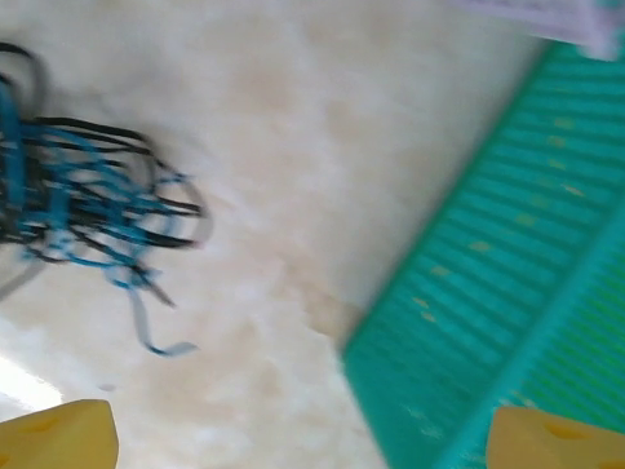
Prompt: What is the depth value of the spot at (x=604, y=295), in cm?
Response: 40.5 centimetres

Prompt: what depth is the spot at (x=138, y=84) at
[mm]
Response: 180 millimetres

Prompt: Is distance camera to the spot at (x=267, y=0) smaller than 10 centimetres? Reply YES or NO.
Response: NO

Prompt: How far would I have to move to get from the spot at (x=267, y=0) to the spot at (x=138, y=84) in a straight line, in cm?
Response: 5.9 centimetres

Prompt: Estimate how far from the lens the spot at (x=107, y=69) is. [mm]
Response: 172 millimetres

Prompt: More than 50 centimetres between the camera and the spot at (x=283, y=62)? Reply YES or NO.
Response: NO

